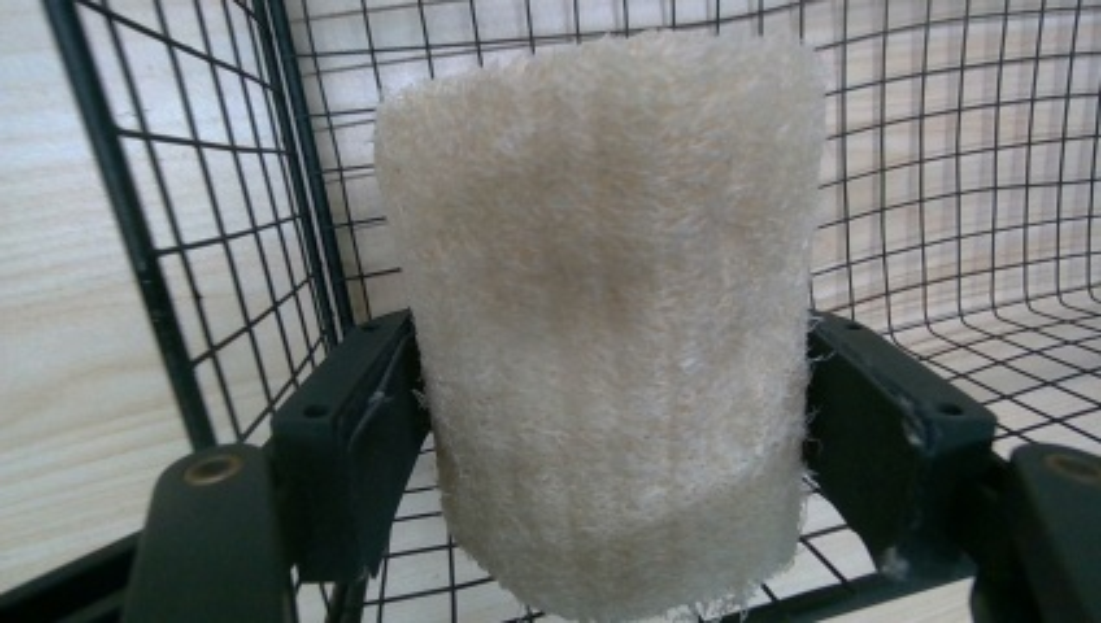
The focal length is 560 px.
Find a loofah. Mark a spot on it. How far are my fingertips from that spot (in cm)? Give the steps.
Where the fingertips would meet: at (601, 344), depth ≈ 11.2 cm
Loofah: at (598, 170), depth ≈ 5.9 cm
Ahead = object depth − fingertip depth = 5.9 − 11.2 = -5.3 cm
Right of the fingertips ≈ -0.5 cm
Down from the fingertips ≈ -2.1 cm
Straight-line distance = √(ahead² + right² + down²) = √((-5.3)² + (-0.5)² + (-2.1)²) = 5.7 cm
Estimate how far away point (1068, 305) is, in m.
0.198
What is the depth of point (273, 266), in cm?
14.1
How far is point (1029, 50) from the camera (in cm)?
17.5
